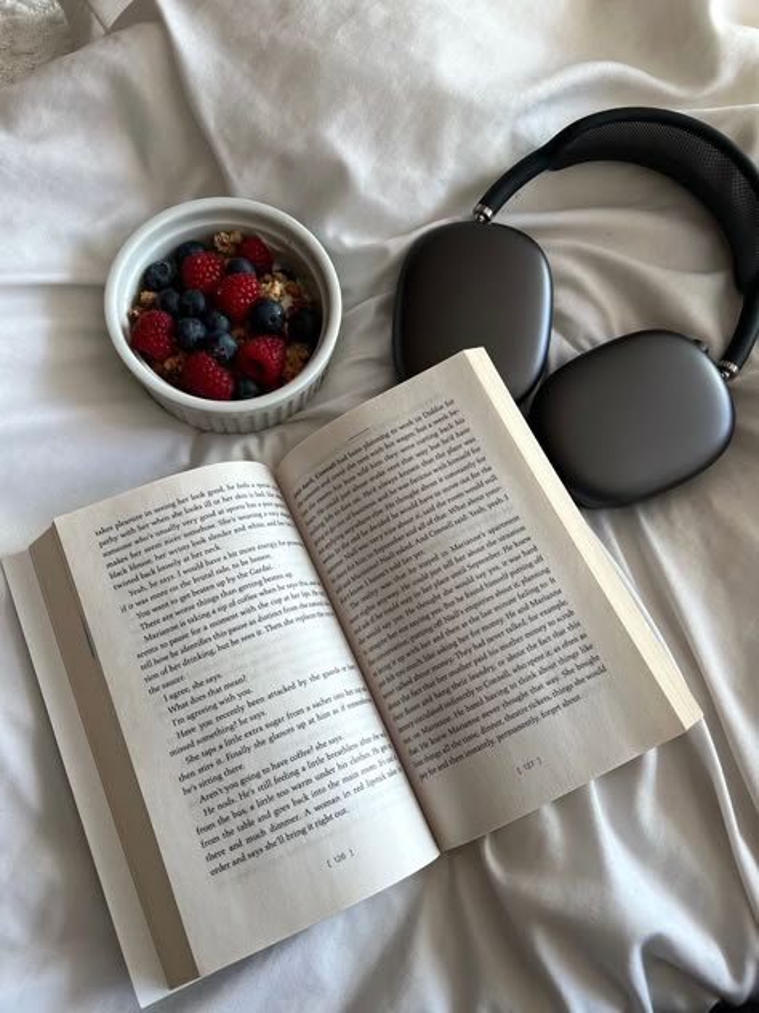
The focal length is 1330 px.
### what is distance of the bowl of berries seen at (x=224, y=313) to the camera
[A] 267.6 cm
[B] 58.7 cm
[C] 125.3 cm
[B]

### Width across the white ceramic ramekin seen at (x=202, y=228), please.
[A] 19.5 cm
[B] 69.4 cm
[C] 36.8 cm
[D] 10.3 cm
[D]

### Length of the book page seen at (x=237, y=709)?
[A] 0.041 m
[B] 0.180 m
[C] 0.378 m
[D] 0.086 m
[B]

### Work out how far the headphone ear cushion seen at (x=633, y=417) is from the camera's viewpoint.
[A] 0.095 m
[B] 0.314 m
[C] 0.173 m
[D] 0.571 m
[D]

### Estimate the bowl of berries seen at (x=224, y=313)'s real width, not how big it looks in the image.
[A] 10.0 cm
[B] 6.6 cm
[A]

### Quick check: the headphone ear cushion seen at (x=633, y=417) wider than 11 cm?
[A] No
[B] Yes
[A]

